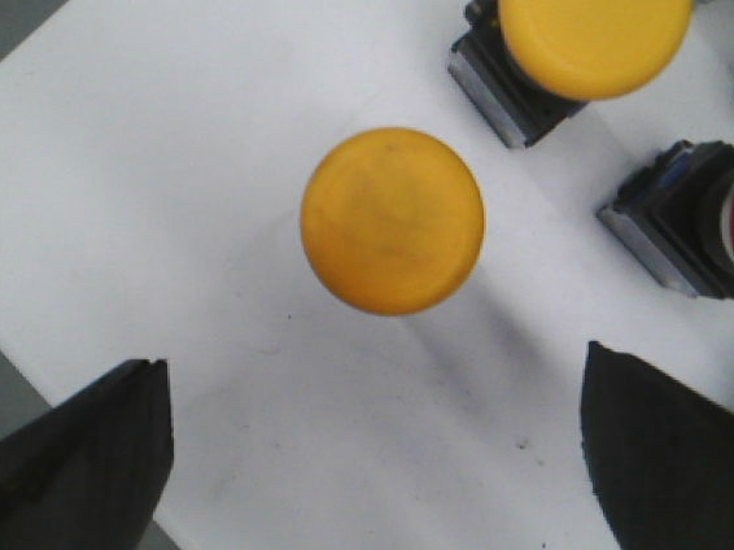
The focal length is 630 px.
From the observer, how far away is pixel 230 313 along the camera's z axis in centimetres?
20.6

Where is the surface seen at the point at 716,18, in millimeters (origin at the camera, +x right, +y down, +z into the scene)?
(111, -81, 199)

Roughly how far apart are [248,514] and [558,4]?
174 mm

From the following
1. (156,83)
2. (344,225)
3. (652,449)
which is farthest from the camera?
(156,83)

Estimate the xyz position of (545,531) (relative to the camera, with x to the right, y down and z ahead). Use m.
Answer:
(0.058, 0.083, 0.211)

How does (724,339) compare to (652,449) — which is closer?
(652,449)

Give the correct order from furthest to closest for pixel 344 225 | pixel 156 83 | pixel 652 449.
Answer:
pixel 156 83
pixel 344 225
pixel 652 449

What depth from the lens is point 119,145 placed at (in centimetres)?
20.2

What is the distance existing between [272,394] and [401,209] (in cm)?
10.2

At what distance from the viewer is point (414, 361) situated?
207 millimetres

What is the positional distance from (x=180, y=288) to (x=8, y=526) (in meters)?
0.14

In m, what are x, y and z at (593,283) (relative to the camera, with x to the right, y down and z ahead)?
(0.073, 0.003, 0.205)

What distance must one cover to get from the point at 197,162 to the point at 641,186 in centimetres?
13.6

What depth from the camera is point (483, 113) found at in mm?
199

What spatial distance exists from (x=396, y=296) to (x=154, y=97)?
0.12 m

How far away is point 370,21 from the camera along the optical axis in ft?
0.65

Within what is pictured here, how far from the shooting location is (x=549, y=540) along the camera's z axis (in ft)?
0.69

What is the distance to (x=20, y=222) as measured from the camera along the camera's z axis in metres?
0.20

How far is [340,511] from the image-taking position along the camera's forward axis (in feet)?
0.69

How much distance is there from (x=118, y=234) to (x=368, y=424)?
0.10m

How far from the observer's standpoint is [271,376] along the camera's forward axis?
8.17 inches

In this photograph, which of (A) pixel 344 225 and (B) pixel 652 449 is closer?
(B) pixel 652 449

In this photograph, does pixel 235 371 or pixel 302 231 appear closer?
pixel 302 231
